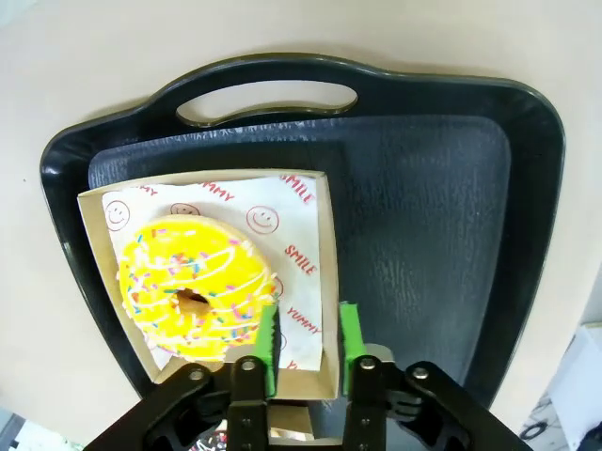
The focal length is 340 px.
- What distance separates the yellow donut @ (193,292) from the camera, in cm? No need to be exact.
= 17
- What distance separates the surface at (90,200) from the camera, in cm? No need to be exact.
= 17
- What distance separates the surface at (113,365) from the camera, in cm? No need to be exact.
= 28
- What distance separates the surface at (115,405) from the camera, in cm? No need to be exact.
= 32
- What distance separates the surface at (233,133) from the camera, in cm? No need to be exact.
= 17
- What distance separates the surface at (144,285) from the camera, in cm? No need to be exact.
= 16
